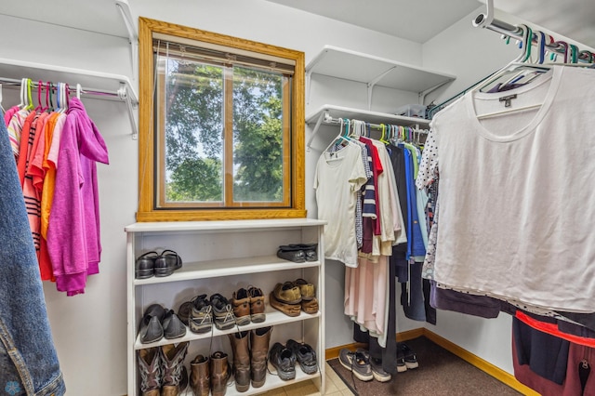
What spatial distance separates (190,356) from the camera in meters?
1.58

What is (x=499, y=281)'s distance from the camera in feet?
2.67

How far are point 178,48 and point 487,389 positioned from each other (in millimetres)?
2849

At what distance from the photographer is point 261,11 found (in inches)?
71.1

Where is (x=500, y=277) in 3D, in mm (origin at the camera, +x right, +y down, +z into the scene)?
(625, 244, 811)

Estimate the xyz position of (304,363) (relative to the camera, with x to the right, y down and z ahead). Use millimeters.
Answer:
(41, 968, 1548)

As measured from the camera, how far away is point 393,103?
2221 mm

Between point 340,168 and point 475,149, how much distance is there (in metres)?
0.85

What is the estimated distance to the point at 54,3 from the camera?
1.27 m

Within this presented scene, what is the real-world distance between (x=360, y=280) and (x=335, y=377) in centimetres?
64

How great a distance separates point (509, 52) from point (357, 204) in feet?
4.48

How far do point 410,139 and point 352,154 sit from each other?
565 mm

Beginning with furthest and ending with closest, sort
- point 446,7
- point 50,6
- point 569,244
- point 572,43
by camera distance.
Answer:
1. point 446,7
2. point 50,6
3. point 572,43
4. point 569,244

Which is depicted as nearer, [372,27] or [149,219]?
[149,219]

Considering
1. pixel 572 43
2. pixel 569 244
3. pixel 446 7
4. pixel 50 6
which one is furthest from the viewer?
pixel 446 7

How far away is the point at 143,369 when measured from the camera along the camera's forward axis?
1264mm

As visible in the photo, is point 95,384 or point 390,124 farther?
point 390,124

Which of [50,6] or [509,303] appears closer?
[509,303]

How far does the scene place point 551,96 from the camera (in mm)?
713

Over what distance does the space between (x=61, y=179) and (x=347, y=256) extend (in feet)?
4.61

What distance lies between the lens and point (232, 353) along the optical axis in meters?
1.58

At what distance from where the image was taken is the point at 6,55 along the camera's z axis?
1.33 meters

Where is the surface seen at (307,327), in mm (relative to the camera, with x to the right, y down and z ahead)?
(66, 874, 1777)
